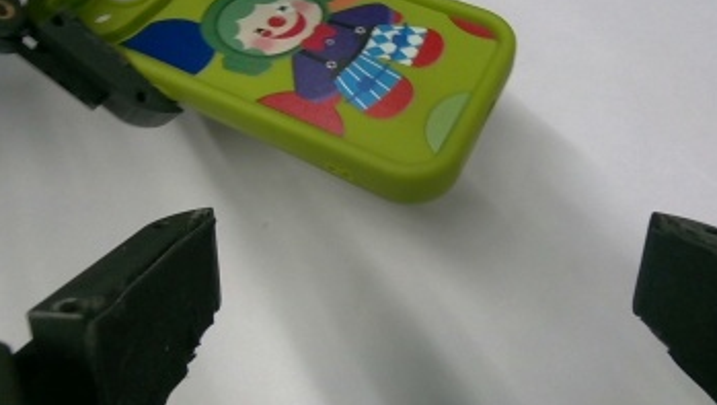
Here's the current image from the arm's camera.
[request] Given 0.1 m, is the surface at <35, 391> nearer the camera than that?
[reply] Yes.
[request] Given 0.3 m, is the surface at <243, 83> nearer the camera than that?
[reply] Yes.
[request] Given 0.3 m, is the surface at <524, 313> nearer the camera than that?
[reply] Yes.
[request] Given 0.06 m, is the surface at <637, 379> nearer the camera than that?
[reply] No.
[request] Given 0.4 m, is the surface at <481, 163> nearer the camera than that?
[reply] Yes.
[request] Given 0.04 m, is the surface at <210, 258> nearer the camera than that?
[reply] No.
